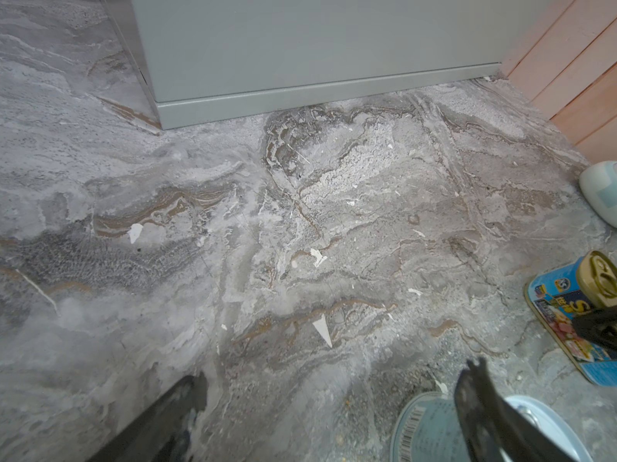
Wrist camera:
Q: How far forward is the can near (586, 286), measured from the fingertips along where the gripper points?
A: Looks like 10.4cm.
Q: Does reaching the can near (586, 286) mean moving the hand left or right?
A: Right, no doubt.
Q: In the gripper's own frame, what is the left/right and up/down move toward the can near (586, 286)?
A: You'd move 20.9cm right and 3.6cm down.
